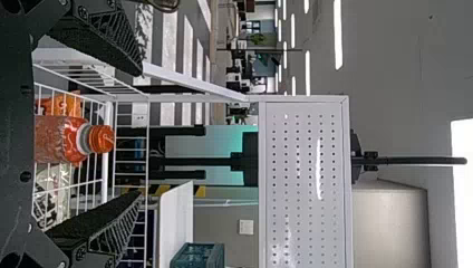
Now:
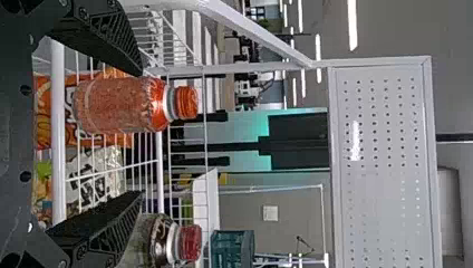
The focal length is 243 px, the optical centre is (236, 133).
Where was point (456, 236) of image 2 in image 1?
[425, 254]
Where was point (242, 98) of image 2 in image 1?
[233, 109]
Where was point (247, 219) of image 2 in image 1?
[223, 232]
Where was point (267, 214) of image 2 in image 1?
[243, 228]
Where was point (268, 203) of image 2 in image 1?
[244, 217]
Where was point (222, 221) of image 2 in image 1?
[195, 234]
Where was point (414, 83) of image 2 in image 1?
[334, 119]
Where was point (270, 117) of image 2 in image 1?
[245, 134]
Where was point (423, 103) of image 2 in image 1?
[341, 137]
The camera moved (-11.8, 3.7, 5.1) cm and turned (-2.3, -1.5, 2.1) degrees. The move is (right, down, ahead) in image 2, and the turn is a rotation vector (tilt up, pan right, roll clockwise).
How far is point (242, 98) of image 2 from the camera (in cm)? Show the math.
Same point in image 1: (233, 109)
Lens distortion: small
Corrected for the turn = (233, 109) rotated by (2.3, 1.5, -2.1) degrees = (238, 99)
Shift in x = 238 − 242 = -4 px, too small to triangulate
Depth ≈ 793.6 cm
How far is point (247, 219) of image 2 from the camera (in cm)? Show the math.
Same point in image 1: (223, 232)
Lens distortion: small
Corrected for the turn = (223, 232) rotated by (2.3, 1.5, -2.1) degrees = (233, 221)
Shift in x = 233 − 247 = -14 px
Pixels from centre = 233 − 236 = -3 px
Depth = (focal length × move right − pixels from centre × move ahead) ÷ shift = (243 × (-11.8) − (-3) × 5.1) ÷ (-14) = (-2867.4 − (-15.3)) ÷ (-14) = -2852.1 ÷ (-14) = 203.7 cm
